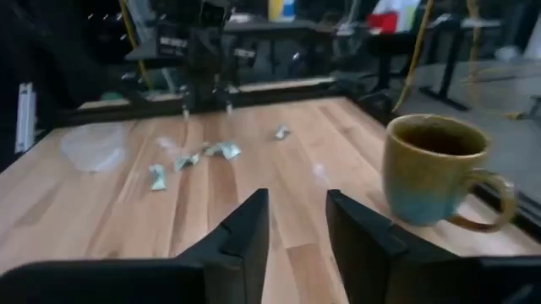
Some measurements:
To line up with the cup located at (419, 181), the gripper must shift right.
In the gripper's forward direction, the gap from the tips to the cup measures 16.1 cm.
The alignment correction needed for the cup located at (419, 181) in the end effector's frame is 14.0 cm to the right and 7.2 cm down.
